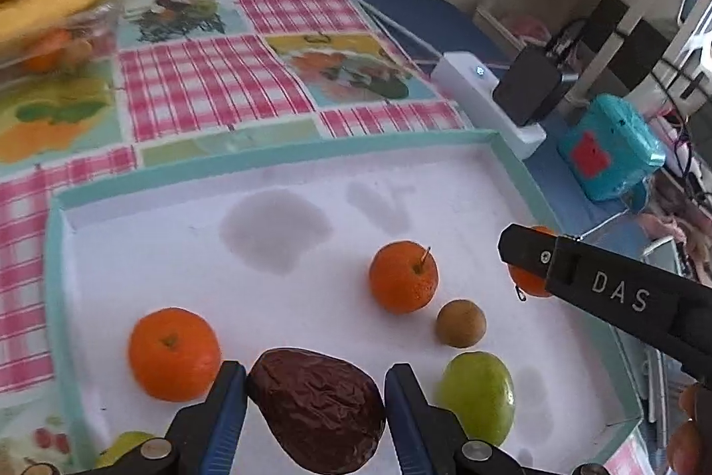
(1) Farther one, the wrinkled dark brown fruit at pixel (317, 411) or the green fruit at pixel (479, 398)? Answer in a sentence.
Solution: In terms of distance to the camera, between the wrinkled dark brown fruit at pixel (317, 411) and the green fruit at pixel (479, 398) the larger belongs to the green fruit.
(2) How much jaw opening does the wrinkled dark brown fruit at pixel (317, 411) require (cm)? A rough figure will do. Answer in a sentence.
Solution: Edge to edge, the wrinkled dark brown fruit at pixel (317, 411) spans 4 cm.
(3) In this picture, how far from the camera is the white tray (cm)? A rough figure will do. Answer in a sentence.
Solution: The distance from the camera to the white tray is 20 cm.
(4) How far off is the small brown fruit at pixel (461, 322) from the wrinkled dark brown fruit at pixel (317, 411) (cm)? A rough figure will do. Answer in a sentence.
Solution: The actual distance between the wrinkled dark brown fruit at pixel (317, 411) and the small brown fruit at pixel (461, 322) is close to 12 cm.
